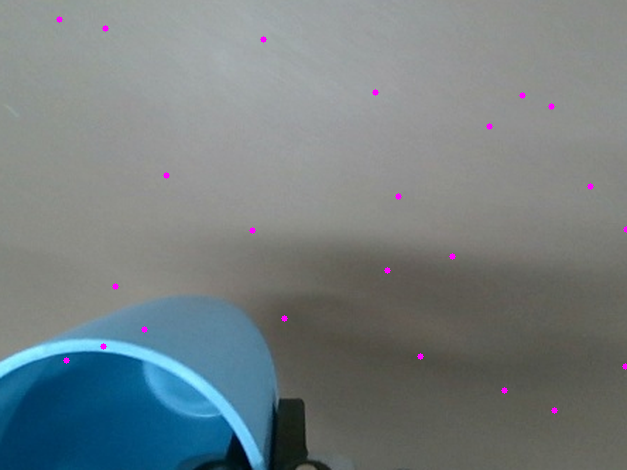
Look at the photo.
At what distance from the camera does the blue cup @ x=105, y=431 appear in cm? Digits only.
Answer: 19.8
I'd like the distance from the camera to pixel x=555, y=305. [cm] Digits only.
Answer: 32.2
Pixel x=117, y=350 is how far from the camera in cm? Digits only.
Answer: 13.0
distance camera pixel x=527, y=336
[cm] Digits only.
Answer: 32.6
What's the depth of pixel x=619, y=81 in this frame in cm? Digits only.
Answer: 29.8
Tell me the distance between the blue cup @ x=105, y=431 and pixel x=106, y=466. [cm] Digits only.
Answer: 1.2
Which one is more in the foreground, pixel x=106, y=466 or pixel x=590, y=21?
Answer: pixel x=106, y=466
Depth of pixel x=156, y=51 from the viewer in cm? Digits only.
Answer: 30.5
